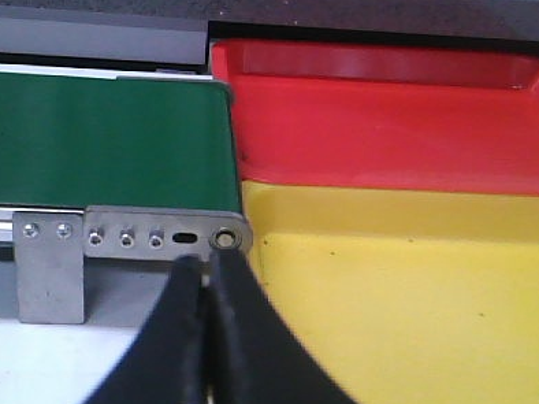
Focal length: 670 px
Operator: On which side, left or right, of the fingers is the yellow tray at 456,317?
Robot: Right.
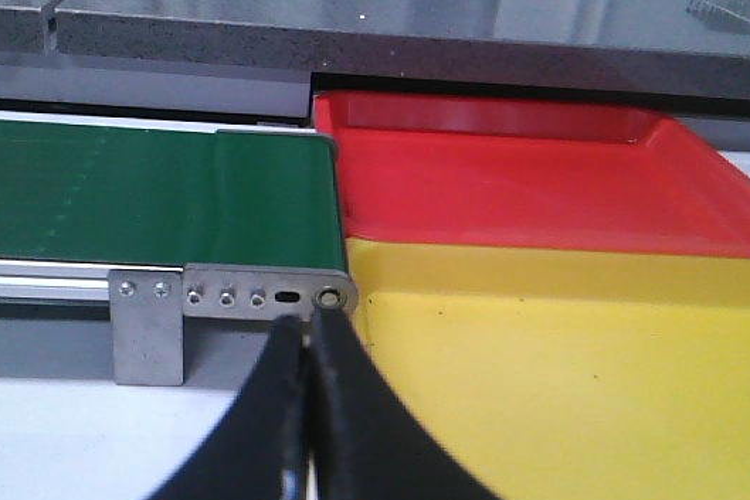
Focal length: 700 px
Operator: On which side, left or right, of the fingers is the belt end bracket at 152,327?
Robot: Left.
